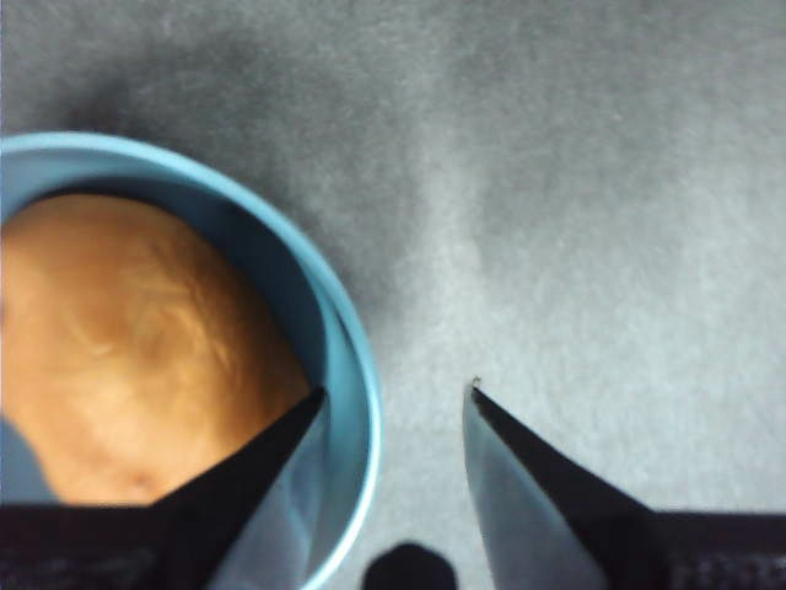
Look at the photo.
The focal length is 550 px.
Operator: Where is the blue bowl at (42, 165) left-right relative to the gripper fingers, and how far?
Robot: 0.074 metres left.
